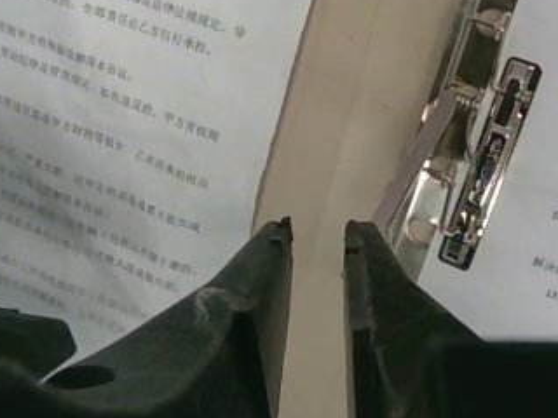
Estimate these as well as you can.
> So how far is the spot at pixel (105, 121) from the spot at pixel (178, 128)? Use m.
0.029
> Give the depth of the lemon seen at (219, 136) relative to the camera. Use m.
Not in this picture.
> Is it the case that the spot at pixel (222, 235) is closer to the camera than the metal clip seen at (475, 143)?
No.
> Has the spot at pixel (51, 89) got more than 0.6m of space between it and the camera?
No.
